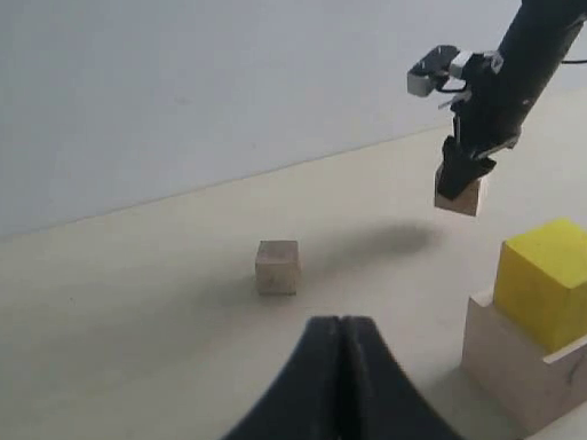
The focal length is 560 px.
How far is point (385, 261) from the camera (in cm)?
61.0
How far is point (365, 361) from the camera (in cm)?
9.5
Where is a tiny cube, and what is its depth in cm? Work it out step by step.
Location: (277, 259)
Edge pixels: (278, 241), (278, 293)
Apparent size = 293 - 241 = 52 px
Actual size ≈ 5.3 cm
Distance = focal length * actual size / apparent size = 560 * 5.3 / 52 = 57.1 cm
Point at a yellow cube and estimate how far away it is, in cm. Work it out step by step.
Location: (560, 274)
Edge pixels: (525, 331), (586, 232)
Apparent size = sqrt((586 - 525)^2 + (331 - 232)^2) = 116 px
Actual size ≈ 8.3 cm
Distance = focal length * actual size / apparent size = 560 * 8.3 / 116 = 40.1 cm
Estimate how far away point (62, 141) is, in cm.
64.1
